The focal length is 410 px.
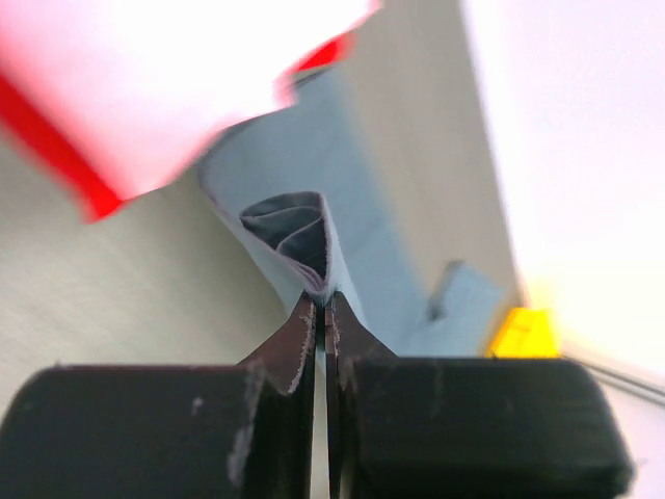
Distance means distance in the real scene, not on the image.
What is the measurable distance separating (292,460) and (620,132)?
59.0cm

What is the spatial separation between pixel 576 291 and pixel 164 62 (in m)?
0.791

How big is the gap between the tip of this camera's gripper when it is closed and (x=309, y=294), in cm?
1.0

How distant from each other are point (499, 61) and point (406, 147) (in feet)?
0.610

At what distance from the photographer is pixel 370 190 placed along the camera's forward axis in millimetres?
450

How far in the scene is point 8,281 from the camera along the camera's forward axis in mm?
246

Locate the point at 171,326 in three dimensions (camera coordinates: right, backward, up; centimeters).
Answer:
(-13.0, -32.6, -6.0)

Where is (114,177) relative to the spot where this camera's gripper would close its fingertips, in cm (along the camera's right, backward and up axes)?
(-8.8, -2.0, 4.9)

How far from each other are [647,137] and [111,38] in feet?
1.855

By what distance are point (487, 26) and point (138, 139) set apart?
1.607 feet

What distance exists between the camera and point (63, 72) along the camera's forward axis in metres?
0.148

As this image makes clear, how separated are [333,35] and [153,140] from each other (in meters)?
0.122

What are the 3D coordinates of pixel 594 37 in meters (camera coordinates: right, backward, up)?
(0.286, -0.441, 0.234)

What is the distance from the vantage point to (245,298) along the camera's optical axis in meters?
0.368

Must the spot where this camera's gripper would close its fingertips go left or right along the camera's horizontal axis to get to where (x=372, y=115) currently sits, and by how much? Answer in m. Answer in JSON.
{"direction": "right", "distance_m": 0.044}

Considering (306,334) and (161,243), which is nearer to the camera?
(306,334)

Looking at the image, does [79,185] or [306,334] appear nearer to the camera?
[306,334]

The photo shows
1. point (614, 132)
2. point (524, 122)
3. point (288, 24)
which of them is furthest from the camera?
point (524, 122)

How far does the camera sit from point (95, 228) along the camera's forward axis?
27.3 cm

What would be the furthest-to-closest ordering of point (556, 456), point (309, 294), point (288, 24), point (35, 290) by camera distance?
point (35, 290) > point (288, 24) > point (309, 294) > point (556, 456)

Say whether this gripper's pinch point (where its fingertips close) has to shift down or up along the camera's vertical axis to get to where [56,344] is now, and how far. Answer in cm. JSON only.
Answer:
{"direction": "down", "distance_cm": 4.4}

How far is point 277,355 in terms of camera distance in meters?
0.089

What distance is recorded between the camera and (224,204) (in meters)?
0.333

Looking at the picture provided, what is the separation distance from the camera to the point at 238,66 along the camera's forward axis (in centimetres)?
19.3

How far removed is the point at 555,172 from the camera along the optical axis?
1.946 ft

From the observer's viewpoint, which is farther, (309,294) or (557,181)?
(557,181)

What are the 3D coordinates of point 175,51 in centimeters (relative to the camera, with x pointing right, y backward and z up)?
(-6.8, -17.3, 8.5)
